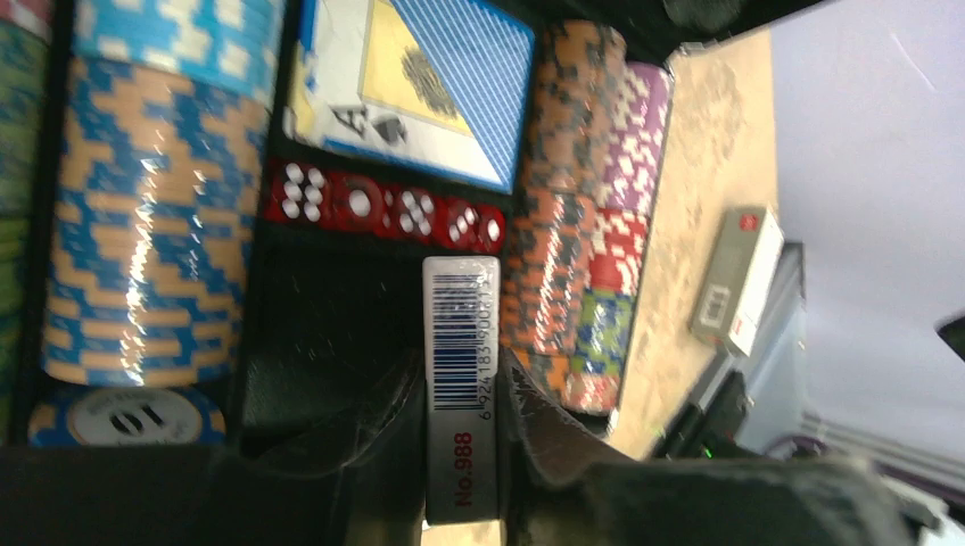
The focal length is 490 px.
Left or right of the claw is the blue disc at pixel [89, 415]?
From what I can see, left.

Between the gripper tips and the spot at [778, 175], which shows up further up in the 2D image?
In the 2D image, the spot at [778, 175] appears further up.

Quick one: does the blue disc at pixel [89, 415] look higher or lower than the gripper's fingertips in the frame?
The blue disc at pixel [89, 415] is lower in the frame.

